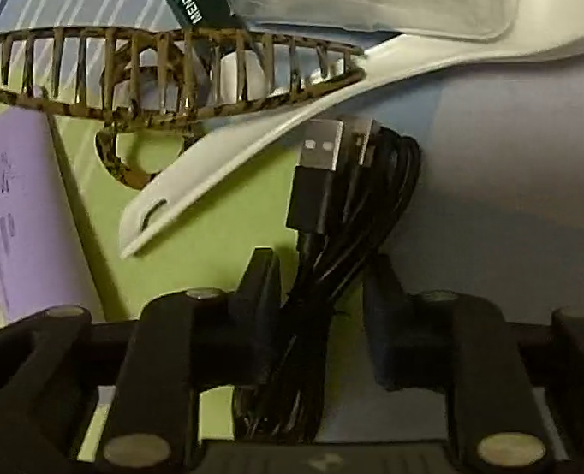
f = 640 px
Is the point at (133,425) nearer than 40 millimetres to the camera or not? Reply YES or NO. NO
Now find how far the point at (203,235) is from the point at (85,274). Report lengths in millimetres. ~37 millimetres
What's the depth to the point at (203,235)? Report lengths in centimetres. ~18.6 centimetres
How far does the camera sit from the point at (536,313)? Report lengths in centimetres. ~16.0 centimetres
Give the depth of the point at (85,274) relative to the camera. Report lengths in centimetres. ~18.1 centimetres
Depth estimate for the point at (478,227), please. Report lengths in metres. ~0.166 metres
